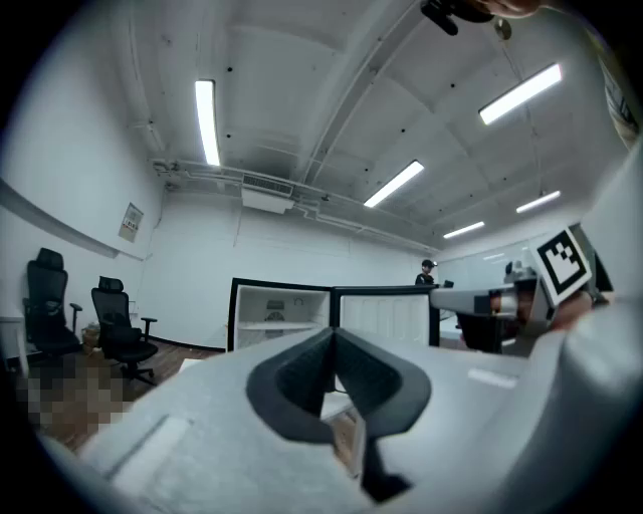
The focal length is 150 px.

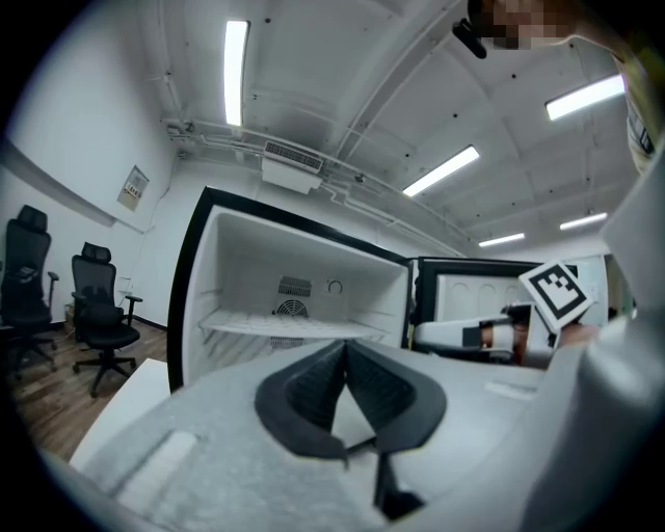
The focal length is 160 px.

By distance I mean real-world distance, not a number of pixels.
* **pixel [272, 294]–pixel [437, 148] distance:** 314 cm
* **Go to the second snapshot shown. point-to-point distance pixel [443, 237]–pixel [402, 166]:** 247 cm
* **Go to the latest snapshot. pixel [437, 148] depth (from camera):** 195 cm
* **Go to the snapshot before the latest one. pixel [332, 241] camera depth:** 362 cm
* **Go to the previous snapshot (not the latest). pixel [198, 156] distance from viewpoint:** 186 cm
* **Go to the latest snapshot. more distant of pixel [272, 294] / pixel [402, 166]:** pixel [402, 166]
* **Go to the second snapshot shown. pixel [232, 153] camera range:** 223 cm
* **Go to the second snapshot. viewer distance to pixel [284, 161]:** 204 cm
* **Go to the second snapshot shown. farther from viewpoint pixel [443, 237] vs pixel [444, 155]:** pixel [443, 237]
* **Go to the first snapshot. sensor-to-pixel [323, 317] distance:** 67 cm
